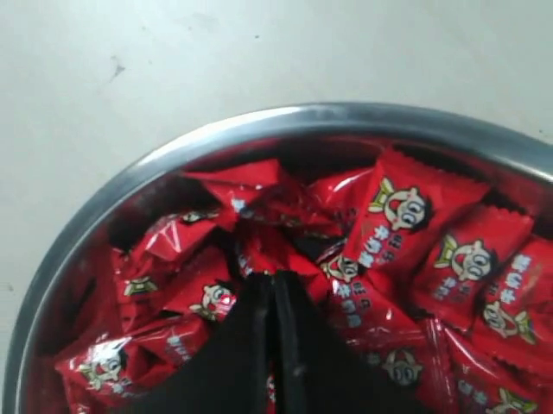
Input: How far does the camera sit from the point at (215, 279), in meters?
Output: roughly 0.145 m
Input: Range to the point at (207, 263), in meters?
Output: roughly 0.145 m
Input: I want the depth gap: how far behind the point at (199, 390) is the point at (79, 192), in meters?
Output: roughly 0.118 m
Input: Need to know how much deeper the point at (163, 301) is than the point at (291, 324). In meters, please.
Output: roughly 0.059 m
